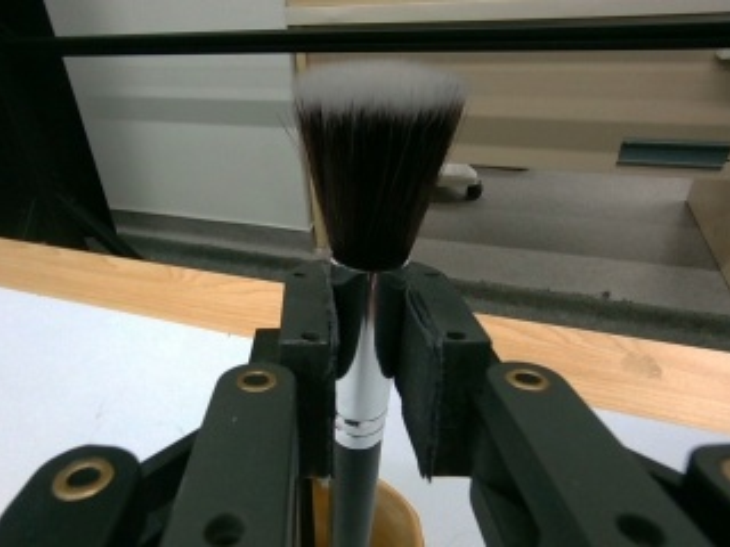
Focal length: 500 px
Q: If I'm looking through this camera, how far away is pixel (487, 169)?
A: About 209.1 centimeters
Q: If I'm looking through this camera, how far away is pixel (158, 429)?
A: About 30.4 centimeters
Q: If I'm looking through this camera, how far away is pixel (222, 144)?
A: About 146.2 centimeters
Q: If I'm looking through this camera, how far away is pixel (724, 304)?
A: About 137.0 centimeters
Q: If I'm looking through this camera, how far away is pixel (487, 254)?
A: About 158.6 centimeters
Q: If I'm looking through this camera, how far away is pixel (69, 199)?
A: About 140.2 centimeters
